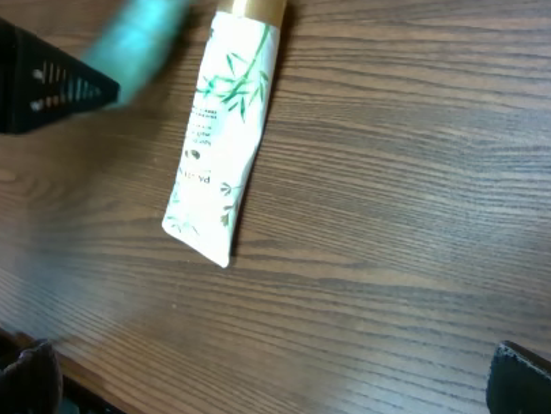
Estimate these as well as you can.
- Checking: how far is pixel (x=143, y=337) from my camera right now? No need to be exact.
- Approx. 0.42 meters.
- Depth order question: does pixel (x=79, y=0) come after pixel (x=331, y=326) going away from the camera? True or false?
- True.
- Can you see whether pixel (x=542, y=64) or pixel (x=388, y=217) is farther from the camera?
- Pixel (x=388, y=217).
- Tell me the distance from the camera to pixel (x=358, y=79). No need to be exact.
- Approx. 0.31 meters.
- Let me know the depth of pixel (x=41, y=86). No need to be exact.
- Approx. 0.29 meters.
- Any idea how far pixel (x=41, y=86) is from pixel (x=331, y=326)? No need to be exact.
- Approx. 0.26 meters.
